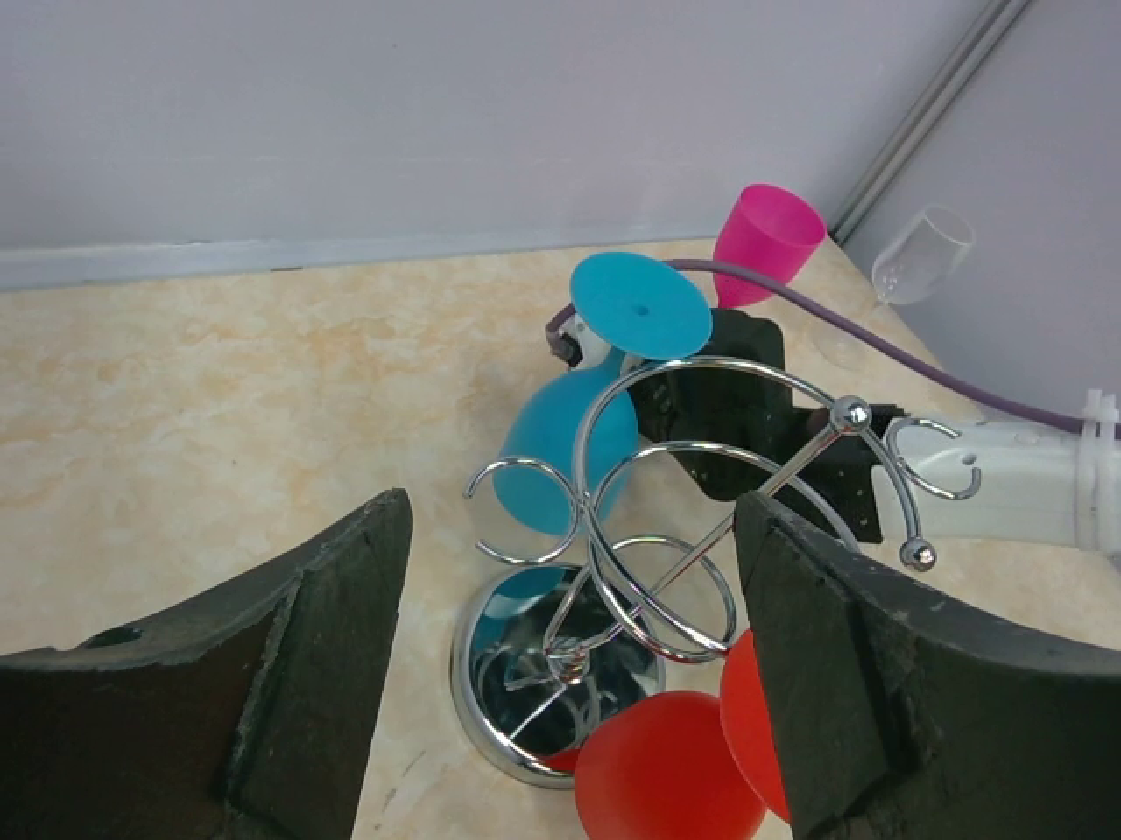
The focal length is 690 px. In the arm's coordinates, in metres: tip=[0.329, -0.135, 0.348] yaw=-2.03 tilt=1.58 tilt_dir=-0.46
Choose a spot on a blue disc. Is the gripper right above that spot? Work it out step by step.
Blue disc: pixel (640, 305)
Going straight down, the gripper lands at: (420, 812)
Error right in the image ≈ 0.058 m
Error up in the image ≈ 0.186 m
Image right, in the arm's axes = (cos(yaw), sin(yaw)) = (cos(-2.03), sin(-2.03)) = (-0.443, -0.896)
Image up, in the arm's axes = (-sin(yaw), cos(yaw)) = (0.896, -0.443)
Move = error right × image right + error up × image up = 0.058 × (-0.443, -0.896) + 0.186 × (0.896, -0.443) = (0.141, -0.134) m
New position = tip + move = (0.329, -0.135) + (0.141, -0.134) = (0.470, -0.269) m
Distance to move = √(0.141² + (-0.134)²) = 0.195 m
Lined up (within 0.02 m)? 0.195 ≥ 0.02, so no
